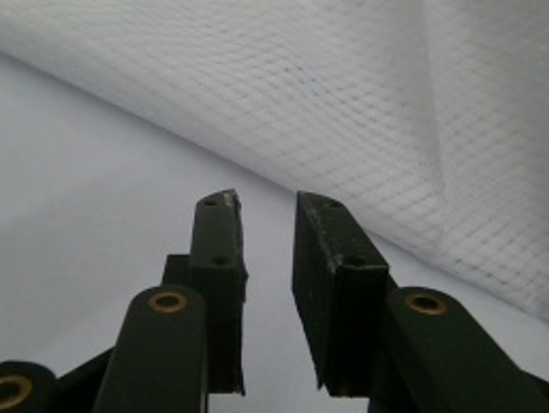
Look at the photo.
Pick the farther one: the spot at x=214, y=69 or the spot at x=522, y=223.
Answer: spot at x=522, y=223
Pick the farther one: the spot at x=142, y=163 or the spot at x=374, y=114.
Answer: spot at x=374, y=114
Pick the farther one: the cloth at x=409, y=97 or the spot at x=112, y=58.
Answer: cloth at x=409, y=97
